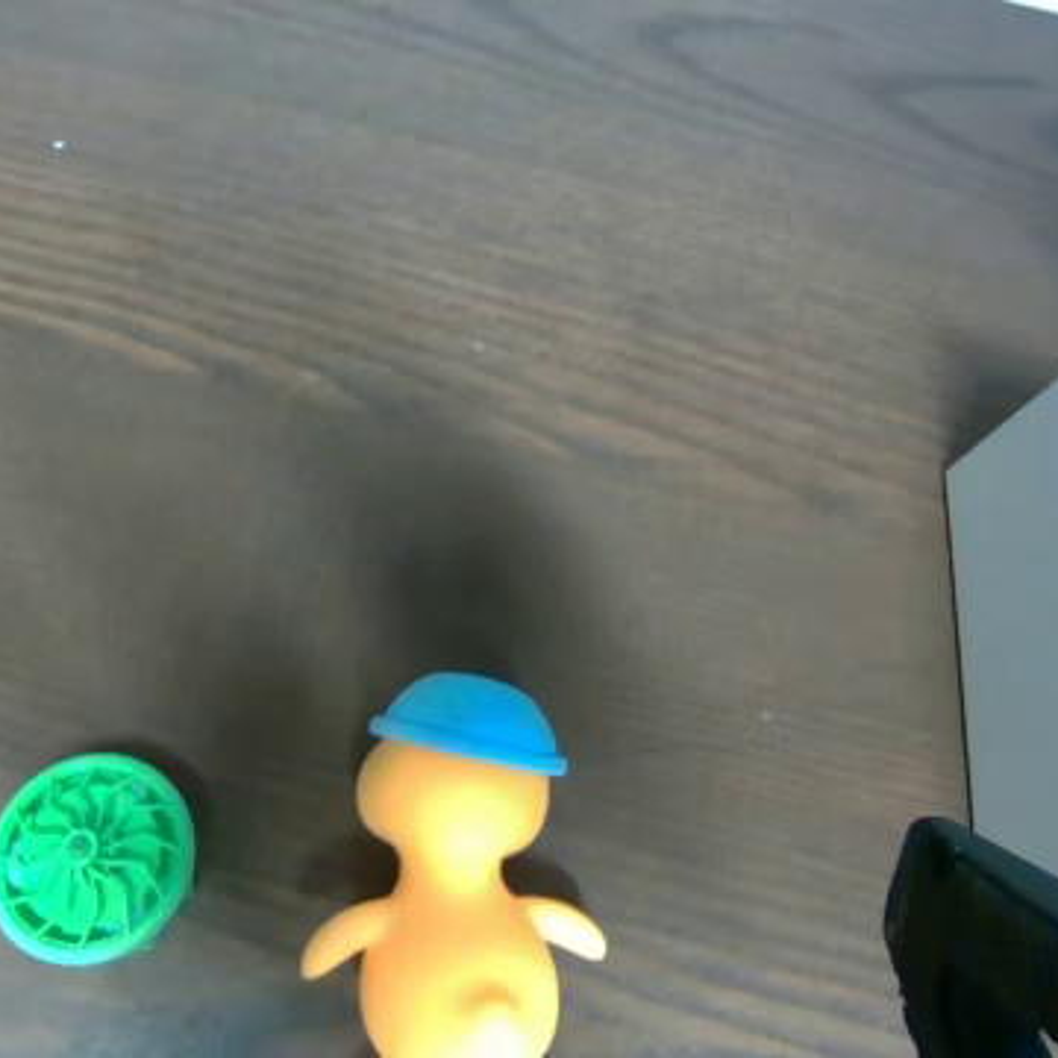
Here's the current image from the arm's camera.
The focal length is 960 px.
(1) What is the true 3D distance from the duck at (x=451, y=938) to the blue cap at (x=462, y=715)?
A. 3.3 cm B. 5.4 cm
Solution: B
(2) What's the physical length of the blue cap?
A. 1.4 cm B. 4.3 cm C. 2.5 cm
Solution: B
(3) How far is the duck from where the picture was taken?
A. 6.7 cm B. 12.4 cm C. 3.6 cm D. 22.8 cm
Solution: D
